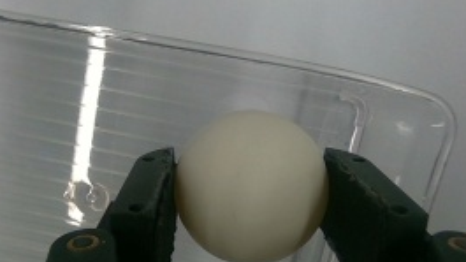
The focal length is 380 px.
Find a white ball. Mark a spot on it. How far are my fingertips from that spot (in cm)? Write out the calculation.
Where the fingertips would meet: at (248, 180), depth: about 11.4 cm
White ball: at (250, 176), depth: about 8.1 cm
Forward = object depth - fingertip depth = 8.1 - 11.4 = -3.3 cm
Right of the fingertips: about -0.2 cm
Down from the fingertips: about -0.3 cm
Straight-line distance = sqrt(forward^2 + right^2 + down^2) = sqrt((-3.3)^2 + (-0.2)^2 + (-0.3)^2) = 3.3 cm
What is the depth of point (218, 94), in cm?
19.4
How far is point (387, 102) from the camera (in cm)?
19.2
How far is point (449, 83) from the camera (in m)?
0.188
